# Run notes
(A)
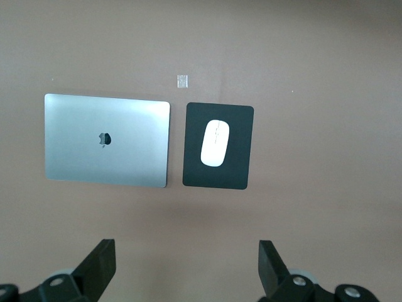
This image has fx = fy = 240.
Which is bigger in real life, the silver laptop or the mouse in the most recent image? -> the silver laptop
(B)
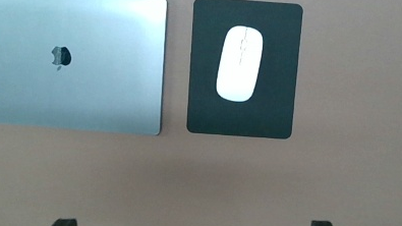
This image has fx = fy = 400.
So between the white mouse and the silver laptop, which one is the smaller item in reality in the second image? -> the white mouse
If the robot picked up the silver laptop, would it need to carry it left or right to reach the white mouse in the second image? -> right
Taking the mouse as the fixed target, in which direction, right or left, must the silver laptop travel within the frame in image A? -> right
